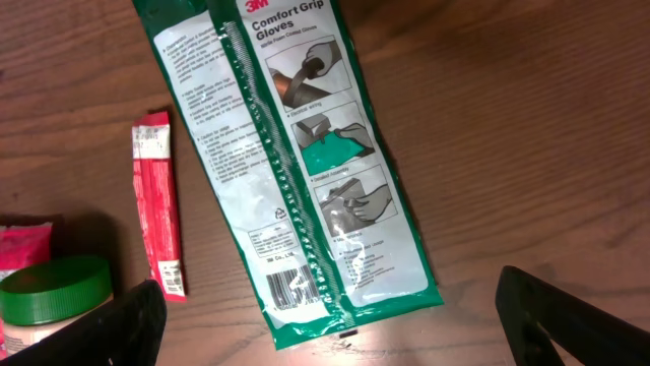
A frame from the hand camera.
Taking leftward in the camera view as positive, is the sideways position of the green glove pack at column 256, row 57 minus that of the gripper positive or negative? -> positive
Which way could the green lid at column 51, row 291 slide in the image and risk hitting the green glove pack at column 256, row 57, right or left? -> right
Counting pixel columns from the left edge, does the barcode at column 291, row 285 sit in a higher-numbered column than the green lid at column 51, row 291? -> yes
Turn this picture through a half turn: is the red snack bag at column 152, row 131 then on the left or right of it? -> right
